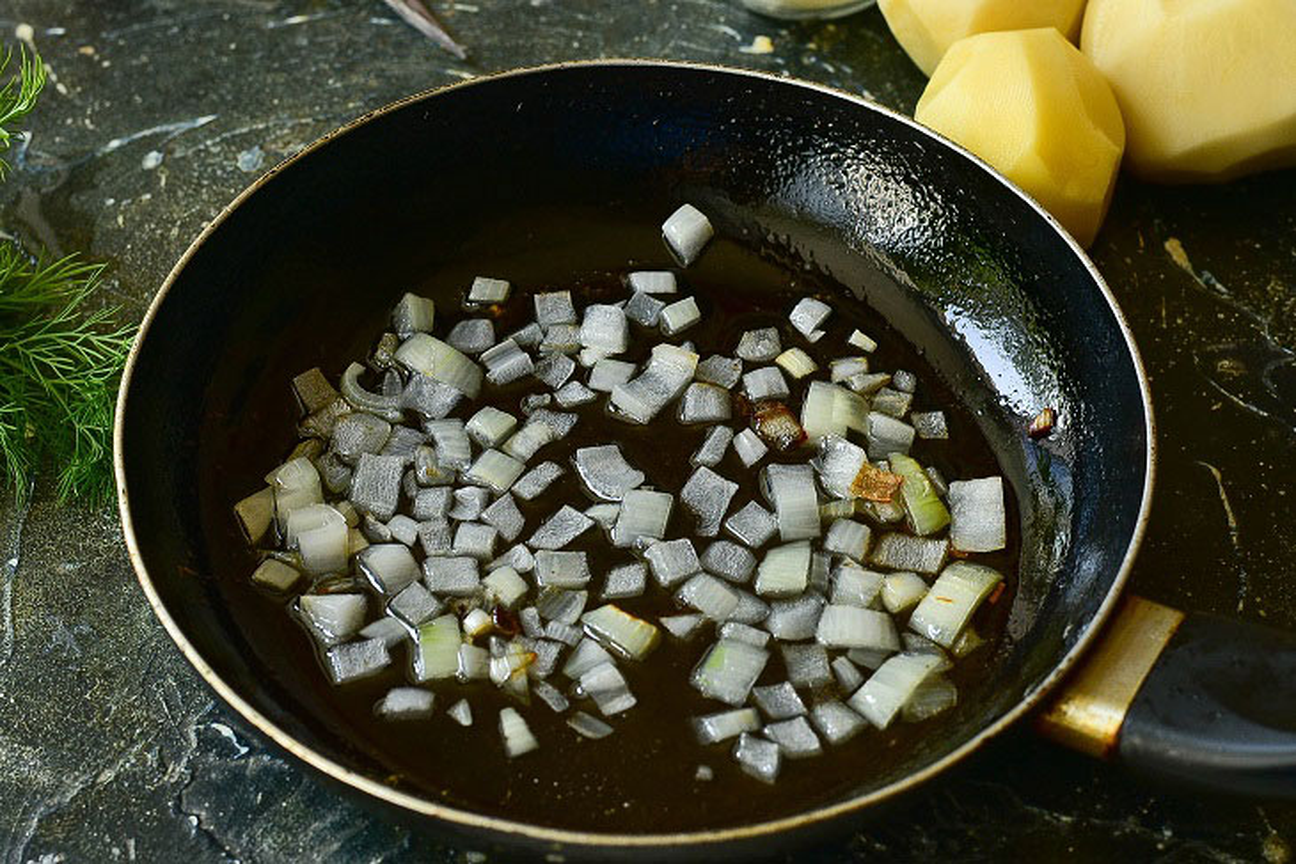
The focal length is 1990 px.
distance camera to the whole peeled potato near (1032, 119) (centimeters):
51
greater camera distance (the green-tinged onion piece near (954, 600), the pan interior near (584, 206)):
pan interior
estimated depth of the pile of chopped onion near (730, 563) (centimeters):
46
